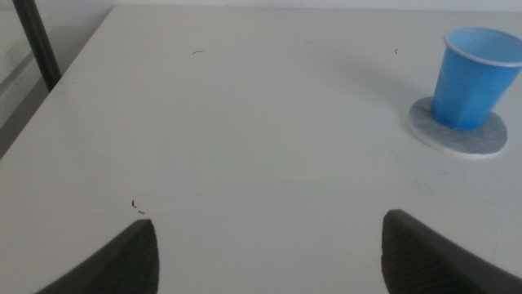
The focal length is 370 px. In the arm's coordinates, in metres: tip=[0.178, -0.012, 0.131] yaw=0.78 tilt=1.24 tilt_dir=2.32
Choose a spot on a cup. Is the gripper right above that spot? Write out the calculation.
Cup: at (481, 66)
Spot straight below the gripper: below the image
Error right in the image ≈ 0.175 m
Error up in the image ≈ 0.194 m
Image right, in the arm's axes = (cos(yaw), sin(yaw)) = (cos(0.78), sin(0.78)) = (0.711, 0.703)
Image up, in the arm's axes = (-sin(yaw), cos(yaw)) = (-0.703, 0.711)
Move = error right × image right + error up × image up = 0.175 × (0.711, 0.703) + 0.194 × (-0.703, 0.711) = (-0.012, 0.261) m
New position = tip + move = (0.178, -0.012) + (-0.012, 0.261) = (0.166, 0.249) m
Length of the move = √((-0.012)² + 0.261²) = 0.261 m
Lined up (within 0.02 m)? 0.261 ≥ 0.02, so no
